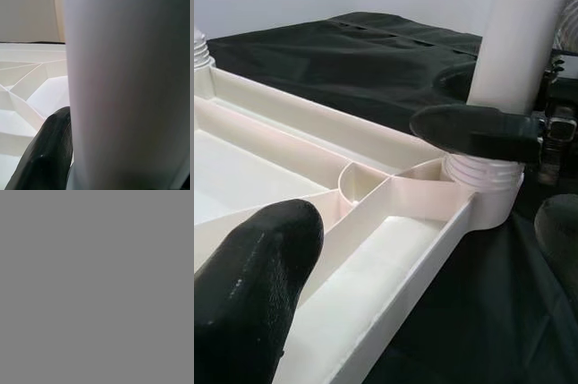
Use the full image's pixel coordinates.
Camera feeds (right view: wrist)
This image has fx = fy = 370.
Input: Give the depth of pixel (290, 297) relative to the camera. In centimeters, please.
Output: ~7.8 centimeters
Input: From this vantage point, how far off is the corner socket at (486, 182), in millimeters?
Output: ~216 millimeters
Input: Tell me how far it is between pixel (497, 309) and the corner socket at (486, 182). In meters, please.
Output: ~0.072 meters
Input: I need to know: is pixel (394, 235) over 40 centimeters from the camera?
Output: no
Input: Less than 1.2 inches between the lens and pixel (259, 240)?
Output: no
